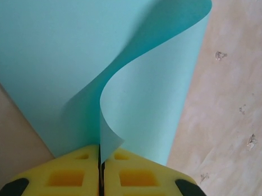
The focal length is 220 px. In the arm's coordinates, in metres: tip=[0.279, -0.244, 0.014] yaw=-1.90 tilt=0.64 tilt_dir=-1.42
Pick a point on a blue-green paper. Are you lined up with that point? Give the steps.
Blue-green paper: at (65, 23)
Where the gripper would land if it went straight down: (99, 154)
Gap right in the picture ≈ -0.015 m
Gap up in the picture ≈ 0.054 m
Picture right, in the arm's axes = (cos(yaw), sin(yaw)) = (cos(-1.90), sin(-1.90)) = (-0.323, -0.946)
Picture up, in the arm's axes = (-sin(yaw), cos(yaw)) = (0.946, -0.323)
Move = gap right · picture right + gap up · picture up = -0.015 · (-0.323, -0.946) + 0.054 · (0.946, -0.323) = (0.056, -0.003) m
Target = tip + move = (0.279, -0.244) + (0.056, -0.003) = (0.335, -0.247) m
Distance to move = √(0.056² + (-0.003)²) = 0.056 m
Lined up (within 0.02 m)? 0.056 ≥ 0.02, so no
